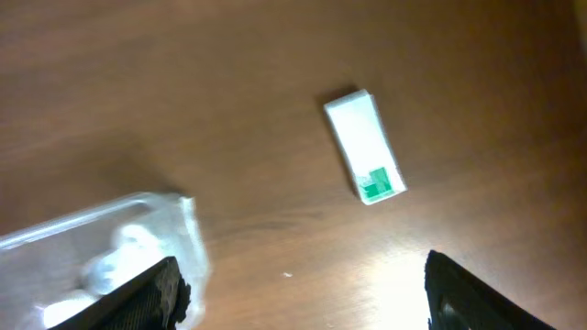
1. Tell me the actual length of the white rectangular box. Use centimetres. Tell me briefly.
About 12.5 centimeters.
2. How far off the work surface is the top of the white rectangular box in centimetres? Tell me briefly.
Its top is 2.9 centimeters up.
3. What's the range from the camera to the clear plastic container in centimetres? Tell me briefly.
It's about 36.1 centimeters away.
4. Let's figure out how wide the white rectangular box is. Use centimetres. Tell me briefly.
Somewhere near 5.2 centimeters.
